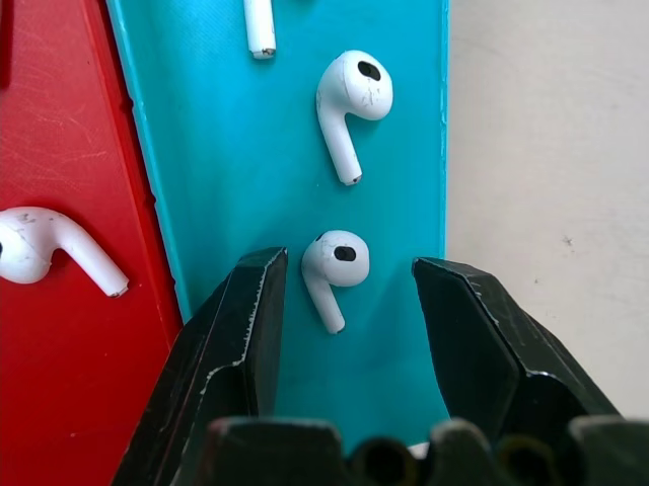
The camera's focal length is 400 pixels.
From where the picture was taken, the spot at pixel <351, 101> is about 8.7 centimeters away.
distance from the spot at pixel <71, 426> to the spot at pixel <624, 119> is roughly 18.3 centimeters
The camera is separated from the spot at pixel <71, 426> by 10.1 centimeters.
Looking through the camera, the spot at pixel <624, 119> is about 12.5 centimeters away.
In camera coordinates, the spot at pixel <103, 161> has a depth of 8.5 centimeters.
The depth of the spot at pixel <420, 310> is 11.6 centimeters.
The estimated depth of the spot at pixel <259, 36> from the camera is 8.4 centimeters.
